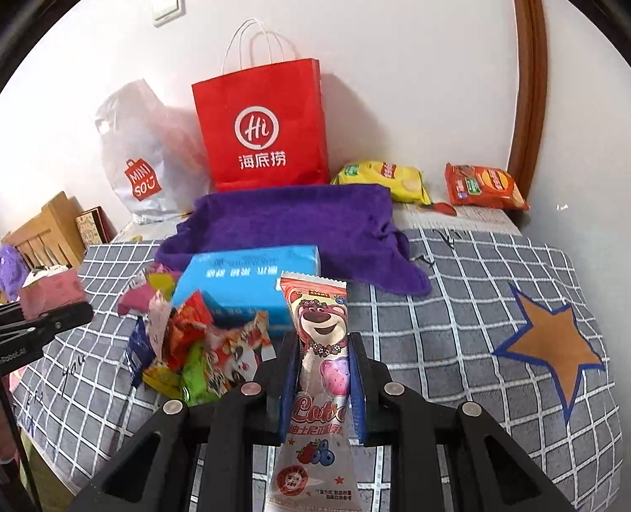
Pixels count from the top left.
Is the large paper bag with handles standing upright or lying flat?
Standing upright
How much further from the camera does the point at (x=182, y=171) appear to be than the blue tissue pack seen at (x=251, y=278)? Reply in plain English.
About 210 mm.
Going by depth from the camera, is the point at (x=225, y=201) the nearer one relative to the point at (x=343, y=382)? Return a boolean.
False
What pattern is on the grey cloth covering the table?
The grey cloth has a grid pattern of white lines.
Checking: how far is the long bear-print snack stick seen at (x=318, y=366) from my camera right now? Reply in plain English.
Roughly 101 mm from the viewpoint.
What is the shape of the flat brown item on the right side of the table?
It has the shape of a five-pointed star.
